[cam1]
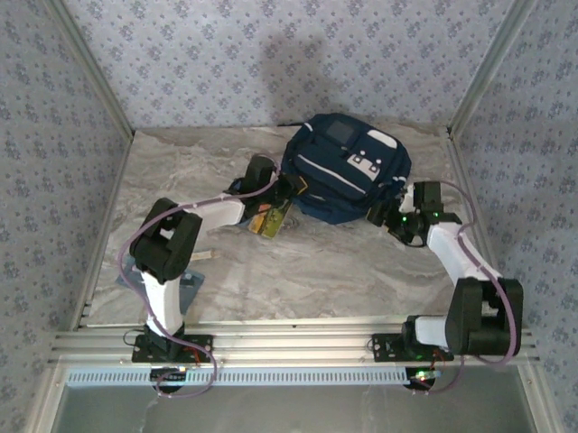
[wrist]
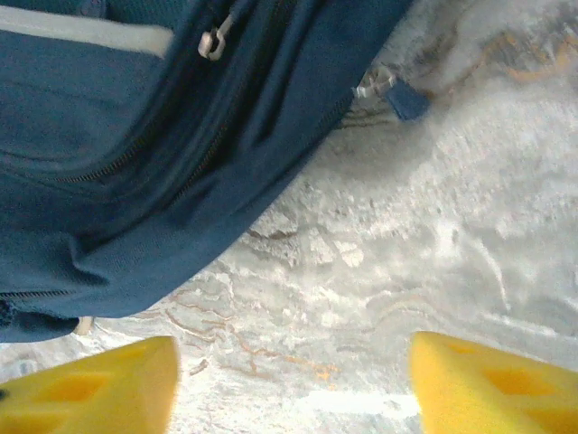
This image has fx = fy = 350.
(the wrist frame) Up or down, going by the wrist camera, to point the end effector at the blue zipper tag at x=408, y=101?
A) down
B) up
B
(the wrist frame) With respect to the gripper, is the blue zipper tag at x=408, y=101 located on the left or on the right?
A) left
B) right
B
